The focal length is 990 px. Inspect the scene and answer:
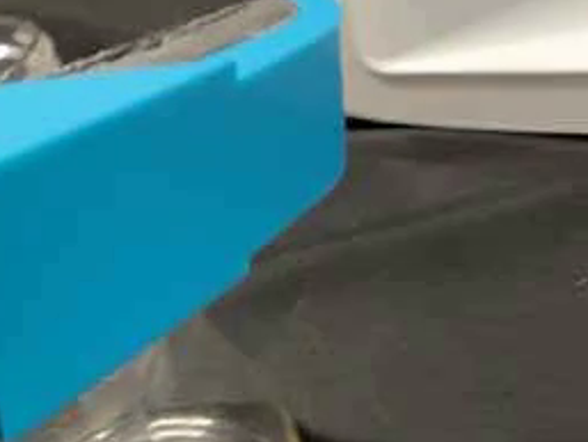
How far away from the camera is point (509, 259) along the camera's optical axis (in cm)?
31.7

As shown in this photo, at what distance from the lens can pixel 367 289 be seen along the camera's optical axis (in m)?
0.32

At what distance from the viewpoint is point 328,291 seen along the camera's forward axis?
323 millimetres

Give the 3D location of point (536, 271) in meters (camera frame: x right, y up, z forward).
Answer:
(0.077, -0.016, 0.311)

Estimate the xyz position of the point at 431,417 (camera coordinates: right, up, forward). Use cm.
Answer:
(3.8, -5.5, 27.5)

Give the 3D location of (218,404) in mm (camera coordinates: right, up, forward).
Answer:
(-18, -45, 245)

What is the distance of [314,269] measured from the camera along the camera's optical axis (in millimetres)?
333

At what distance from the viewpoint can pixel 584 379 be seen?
274mm

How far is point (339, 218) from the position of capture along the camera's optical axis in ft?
1.15

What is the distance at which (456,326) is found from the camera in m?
0.30

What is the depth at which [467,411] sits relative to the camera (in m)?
0.27

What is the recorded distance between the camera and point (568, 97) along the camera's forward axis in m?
0.35
